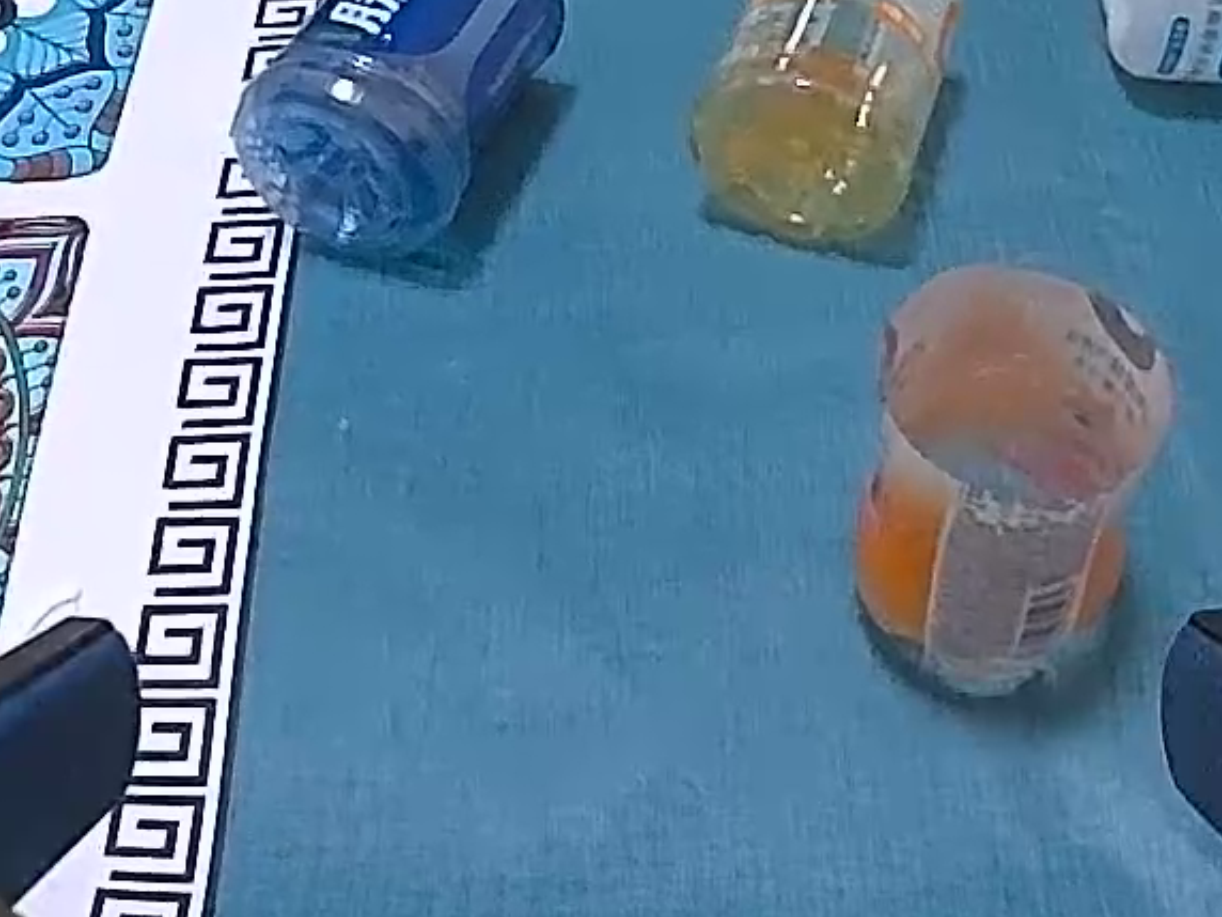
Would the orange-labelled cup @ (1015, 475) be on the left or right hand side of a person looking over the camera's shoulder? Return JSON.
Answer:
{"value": "right"}
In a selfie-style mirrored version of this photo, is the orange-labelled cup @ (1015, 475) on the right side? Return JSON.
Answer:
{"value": "no"}
